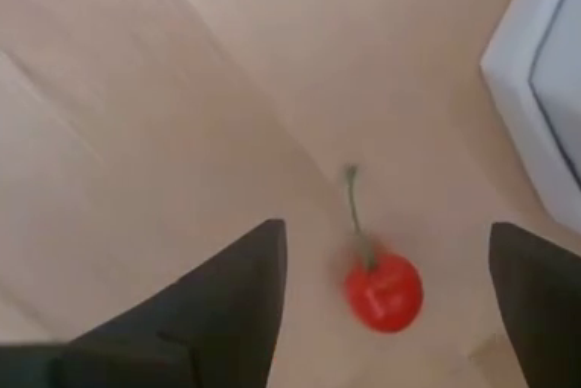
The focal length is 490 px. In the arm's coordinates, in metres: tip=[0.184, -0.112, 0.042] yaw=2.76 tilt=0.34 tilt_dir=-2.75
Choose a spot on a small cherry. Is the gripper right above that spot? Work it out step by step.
Small cherry: at (382, 292)
Spot straight below the gripper: (337, 199)
Error right in the image ≈ 0.011 m
Error up in the image ≈ -0.028 m
Image right, in the arm's axes = (cos(yaw), sin(yaw)) = (cos(2.76), sin(2.76)) = (-0.928, 0.372)
Image up, in the arm's axes = (-sin(yaw), cos(yaw)) = (-0.372, -0.928)
Move = error right × image right + error up × image up = 0.011 × (-0.928, 0.372) + (-0.028) × (-0.372, -0.928) = (0.000, 0.030) m
Target = tip + move = (0.184, -0.112) + (0.000, 0.030) = (0.184, -0.082) m
Length of the move = √(0.000² + 0.030²) = 0.030 m
Lined up (within 0.02 m)? 0.030 ≥ 0.02, so no
